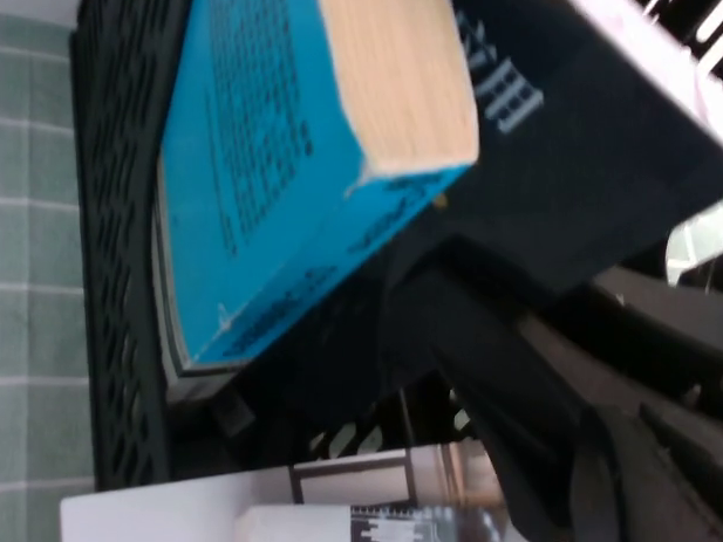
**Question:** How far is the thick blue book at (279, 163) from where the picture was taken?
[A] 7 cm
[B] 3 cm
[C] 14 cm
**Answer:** C

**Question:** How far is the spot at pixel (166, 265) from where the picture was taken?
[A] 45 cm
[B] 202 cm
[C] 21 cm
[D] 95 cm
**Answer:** C

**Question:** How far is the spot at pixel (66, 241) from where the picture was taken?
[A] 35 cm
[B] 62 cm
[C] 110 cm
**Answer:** A

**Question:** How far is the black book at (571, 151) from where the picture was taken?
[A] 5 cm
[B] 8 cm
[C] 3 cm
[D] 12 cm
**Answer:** D

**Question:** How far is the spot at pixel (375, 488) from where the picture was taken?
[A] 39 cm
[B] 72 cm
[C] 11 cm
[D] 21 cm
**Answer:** D

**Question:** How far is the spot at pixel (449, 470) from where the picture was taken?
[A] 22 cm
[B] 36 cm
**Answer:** A

